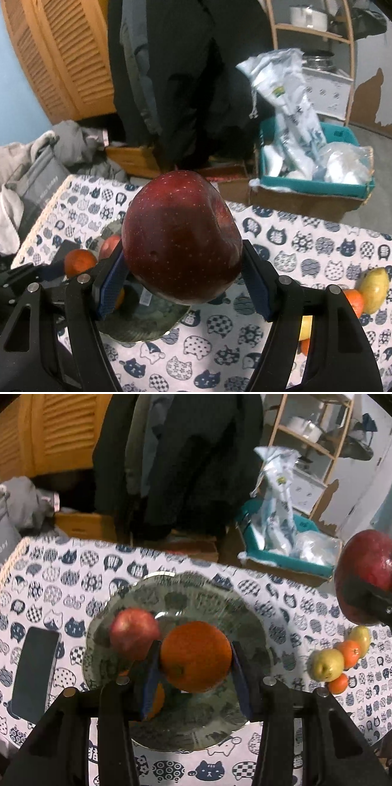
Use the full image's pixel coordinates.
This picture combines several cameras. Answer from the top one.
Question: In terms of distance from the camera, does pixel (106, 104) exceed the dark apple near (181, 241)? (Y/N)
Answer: Y

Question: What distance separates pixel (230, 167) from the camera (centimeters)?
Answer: 75.4 cm

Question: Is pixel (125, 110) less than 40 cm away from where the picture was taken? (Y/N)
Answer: N

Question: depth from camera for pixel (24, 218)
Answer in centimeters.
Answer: 42.3 cm

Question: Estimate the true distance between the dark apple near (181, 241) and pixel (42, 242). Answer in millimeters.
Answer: 554 mm

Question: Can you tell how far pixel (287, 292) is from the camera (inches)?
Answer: 2.6 in

